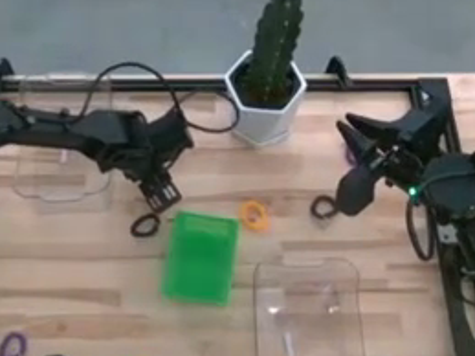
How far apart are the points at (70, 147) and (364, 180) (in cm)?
40.0
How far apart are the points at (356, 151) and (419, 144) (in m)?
0.104
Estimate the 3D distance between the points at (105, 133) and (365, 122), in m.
0.361
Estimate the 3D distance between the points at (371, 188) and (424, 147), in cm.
7.7
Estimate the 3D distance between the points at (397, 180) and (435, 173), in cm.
10.1
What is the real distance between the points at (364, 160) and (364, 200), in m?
0.050
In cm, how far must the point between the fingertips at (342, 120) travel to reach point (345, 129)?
2.4
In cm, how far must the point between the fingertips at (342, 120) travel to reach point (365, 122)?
3.2
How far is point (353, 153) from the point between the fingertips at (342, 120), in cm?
4.9
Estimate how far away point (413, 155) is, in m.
0.647
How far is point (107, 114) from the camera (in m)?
0.868
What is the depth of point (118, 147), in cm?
85.3
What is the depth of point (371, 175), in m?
0.691
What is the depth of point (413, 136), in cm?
64.9
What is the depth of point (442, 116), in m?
0.731
